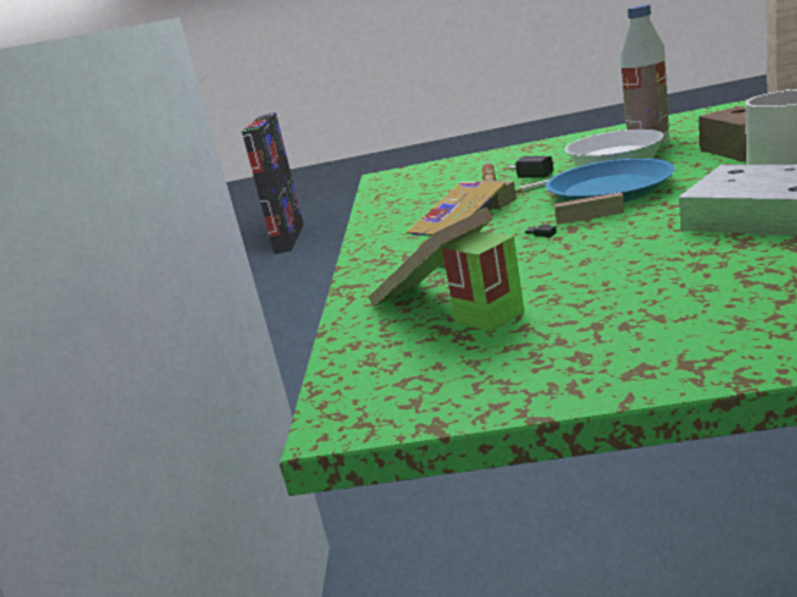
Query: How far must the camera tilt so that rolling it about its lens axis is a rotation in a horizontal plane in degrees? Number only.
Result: 69
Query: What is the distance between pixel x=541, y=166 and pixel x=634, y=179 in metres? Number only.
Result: 0.142
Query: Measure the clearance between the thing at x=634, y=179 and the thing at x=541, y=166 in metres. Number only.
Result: 0.058
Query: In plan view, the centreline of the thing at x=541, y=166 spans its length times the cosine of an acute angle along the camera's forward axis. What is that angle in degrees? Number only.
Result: 45
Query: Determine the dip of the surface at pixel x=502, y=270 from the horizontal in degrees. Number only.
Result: 90
